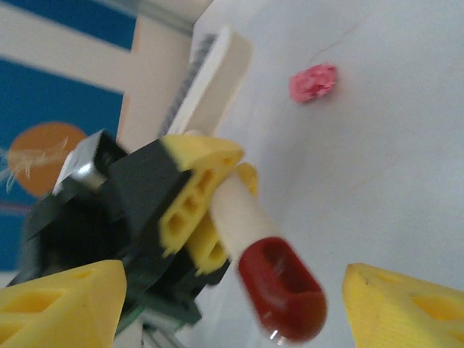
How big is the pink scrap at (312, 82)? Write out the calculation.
True size ≈ 5.3 cm
Endpoints: (290, 92), (336, 73)
Size in pixels = √((336 - 290)² + (92 - 73)²) = 50 px
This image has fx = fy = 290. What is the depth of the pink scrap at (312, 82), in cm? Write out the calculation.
Distance from the camera = focal length · true size / size in pixels = 290 · 5.3 / 50 = 30.7 cm
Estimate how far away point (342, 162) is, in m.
0.28
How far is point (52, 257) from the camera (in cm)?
10.9
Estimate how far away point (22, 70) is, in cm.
57.1
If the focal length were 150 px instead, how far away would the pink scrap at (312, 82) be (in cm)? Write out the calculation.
Distance from the camera = focal length · true size / size in pixels = 150 · 5.3 / 50 = 15.9 cm
